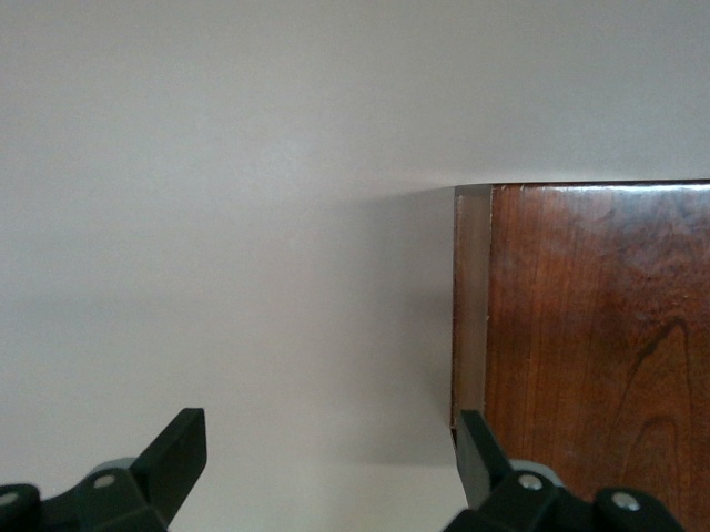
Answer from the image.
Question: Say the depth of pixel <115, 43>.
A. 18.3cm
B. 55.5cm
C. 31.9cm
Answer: B

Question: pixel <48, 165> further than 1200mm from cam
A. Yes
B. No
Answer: B

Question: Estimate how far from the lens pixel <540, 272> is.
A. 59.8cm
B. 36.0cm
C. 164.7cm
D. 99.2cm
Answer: B

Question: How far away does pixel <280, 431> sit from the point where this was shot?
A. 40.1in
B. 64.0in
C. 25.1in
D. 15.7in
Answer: C

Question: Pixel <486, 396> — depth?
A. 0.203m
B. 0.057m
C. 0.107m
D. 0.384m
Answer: D

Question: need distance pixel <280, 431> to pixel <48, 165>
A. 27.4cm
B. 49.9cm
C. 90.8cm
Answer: B

